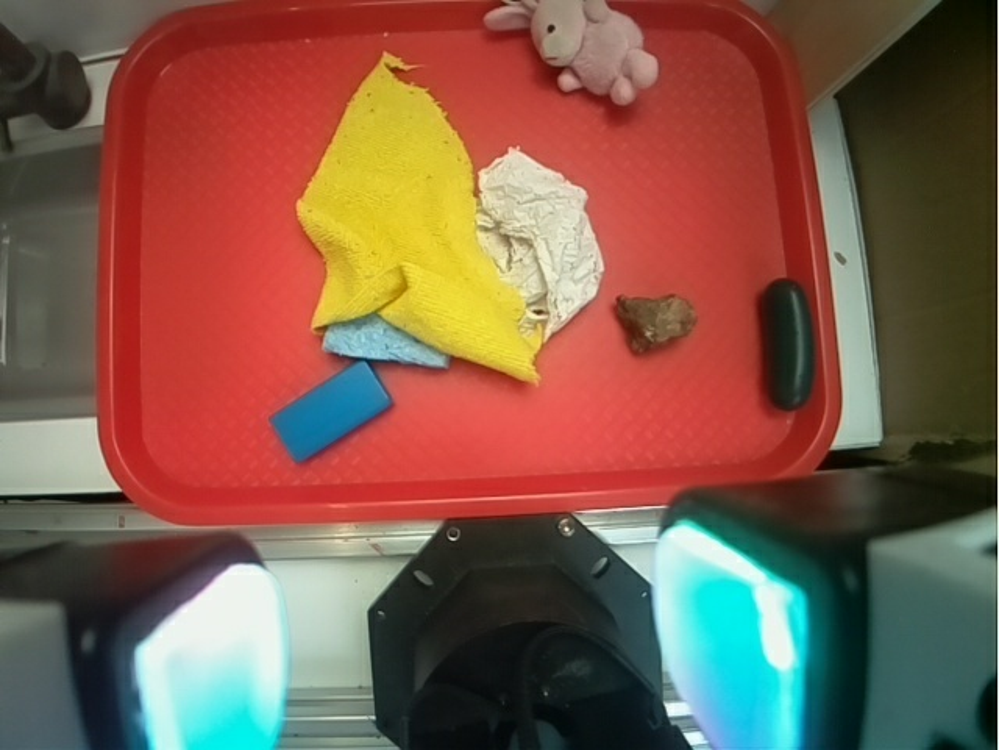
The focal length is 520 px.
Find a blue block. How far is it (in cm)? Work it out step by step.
Location: (351, 397)
Endpoints: (283, 440), (379, 381)
Size in the image = sqrt((379 - 283)^2 + (440 - 381)^2) = 113 px
True size ≈ 6.1 cm
Depth = focal length * true size / size in the image = 520 * 6.1 / 113 = 28.1 cm
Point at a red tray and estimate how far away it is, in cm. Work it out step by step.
Location: (230, 94)
Endpoints: (100, 267), (823, 244)
Size in the image = sqrt((823 - 100)^2 + (267 - 244)^2) = 723 px
True size ≈ 41.0 cm
Depth = focal length * true size / size in the image = 520 * 41.0 / 723 = 29.5 cm
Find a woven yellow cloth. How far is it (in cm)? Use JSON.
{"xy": [386, 207], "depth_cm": 28.9}
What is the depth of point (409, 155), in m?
0.292
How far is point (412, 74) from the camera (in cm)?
29.8
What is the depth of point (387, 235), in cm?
28.0
